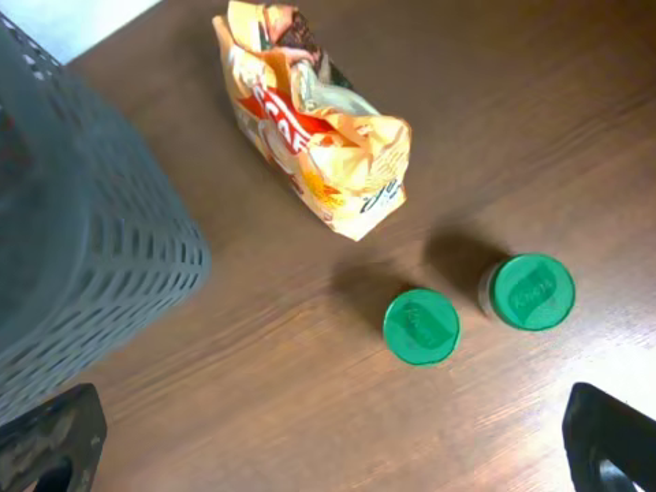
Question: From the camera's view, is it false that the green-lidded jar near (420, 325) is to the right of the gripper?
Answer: No

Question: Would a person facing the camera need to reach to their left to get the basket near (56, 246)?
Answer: No

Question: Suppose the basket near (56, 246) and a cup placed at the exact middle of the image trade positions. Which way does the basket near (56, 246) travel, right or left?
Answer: Right

